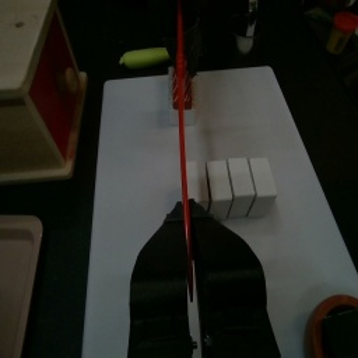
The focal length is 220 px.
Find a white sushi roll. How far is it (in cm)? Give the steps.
Location: (236, 187)
Endpoints: (233, 187), (254, 187)
Span in pixels = 254 - 233 = 21 px
Real span ≈ 2.1 cm
Distance = focal length × real span / span in pixels = 220 × 2.1 / 21 = 22.0 cm
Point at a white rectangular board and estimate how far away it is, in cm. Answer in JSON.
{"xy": [140, 168], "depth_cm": 27.3}
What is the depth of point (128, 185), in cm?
26.3
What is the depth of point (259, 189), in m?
0.21
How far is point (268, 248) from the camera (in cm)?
23.3
